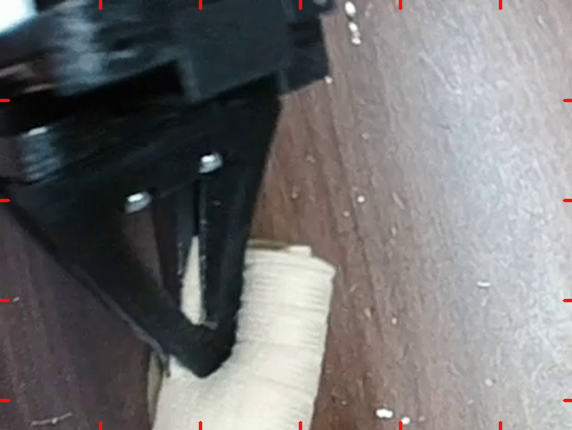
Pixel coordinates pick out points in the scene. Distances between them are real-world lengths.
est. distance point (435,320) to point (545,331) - 0.037 meters
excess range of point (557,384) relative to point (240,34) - 0.064 meters
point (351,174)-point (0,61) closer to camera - Point (0,61)
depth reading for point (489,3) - 0.176 meters
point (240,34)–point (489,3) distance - 0.128 meters
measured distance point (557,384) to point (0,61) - 0.174 meters
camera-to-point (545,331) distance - 0.156 meters
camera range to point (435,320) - 0.162 meters
